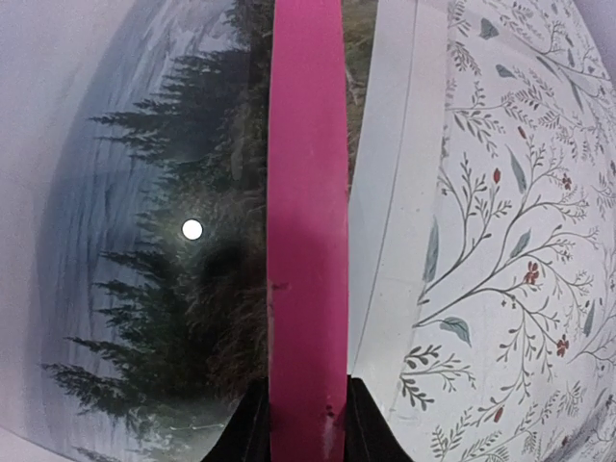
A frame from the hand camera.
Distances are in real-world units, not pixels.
The spot at pixel [25, 209] and the spot at pixel [55, 289]: distance? around 3.7 cm
need distance the spot at pixel [431, 179] to the spot at pixel [498, 129] around 7.5 cm
i need the depth for the spot at pixel [94, 84] around 11.7 cm
Range to the spot at pixel [498, 129]? around 18.1 cm
